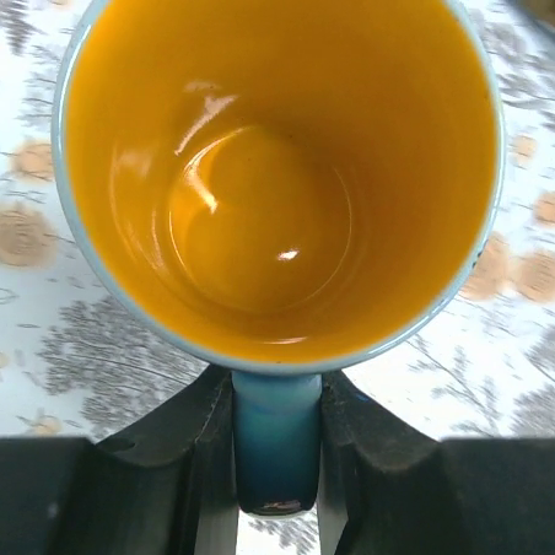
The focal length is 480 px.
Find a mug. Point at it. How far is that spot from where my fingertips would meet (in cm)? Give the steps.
Where the fingertips would meet: pixel (278, 357), depth ~ 14.9 cm
Mug: pixel (280, 166), depth ~ 14.6 cm
Ahead = object depth - fingertip depth = 14.6 - 14.9 = -0.3 cm
Right of the fingertips ~ 0.1 cm
Down from the fingertips ~ -5.8 cm
Distance = sqrt(ahead**2 + right**2 + down**2) = sqrt((-0.3)**2 + 0.1**2 + (-5.8)**2) = 5.8 cm
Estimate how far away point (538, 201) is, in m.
0.269
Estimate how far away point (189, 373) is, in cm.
25.2
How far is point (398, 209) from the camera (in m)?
0.121
